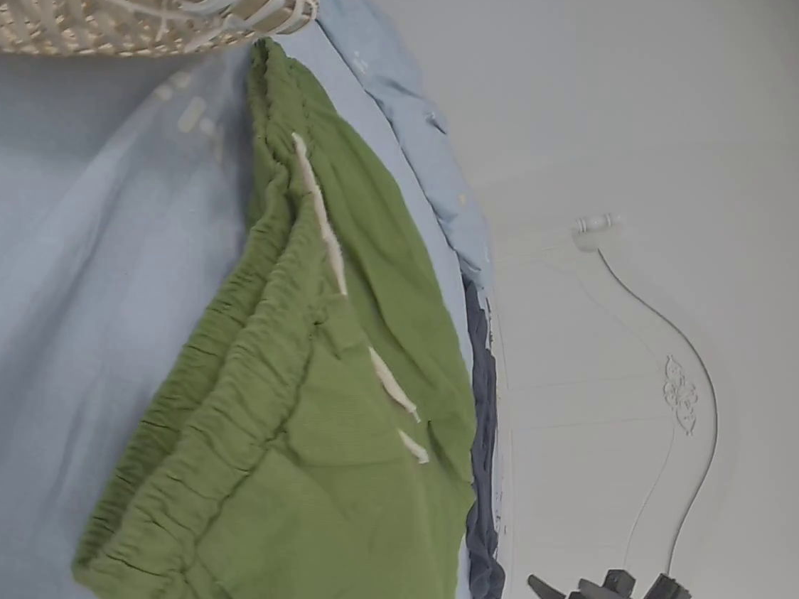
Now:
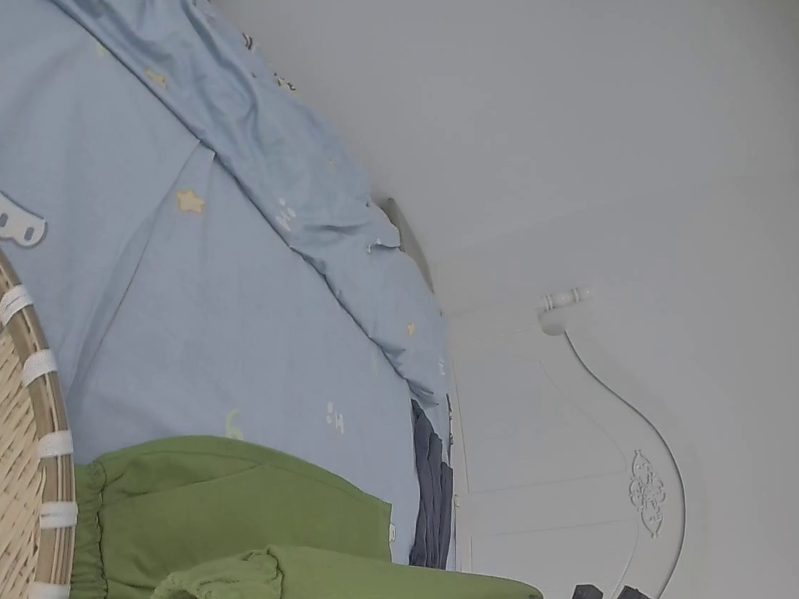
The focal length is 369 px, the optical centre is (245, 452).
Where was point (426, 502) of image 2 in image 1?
[478, 367]
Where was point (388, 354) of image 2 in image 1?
[440, 219]
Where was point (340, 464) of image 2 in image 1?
hidden
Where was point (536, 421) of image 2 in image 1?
[573, 325]
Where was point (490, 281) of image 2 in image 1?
[526, 207]
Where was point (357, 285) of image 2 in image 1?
[417, 140]
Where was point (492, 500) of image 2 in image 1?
[532, 396]
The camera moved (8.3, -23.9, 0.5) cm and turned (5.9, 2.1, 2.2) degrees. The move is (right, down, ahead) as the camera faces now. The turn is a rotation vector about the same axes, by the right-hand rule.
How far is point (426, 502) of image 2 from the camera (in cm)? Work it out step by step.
In image 1: (478, 367)
Lens distortion: too large to triangulate
Estimated depth ≈ 71.5 cm
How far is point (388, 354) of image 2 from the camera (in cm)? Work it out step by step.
In image 1: (440, 219)
Lens distortion: too large to triangulate
Estimated depth ≈ 69.2 cm
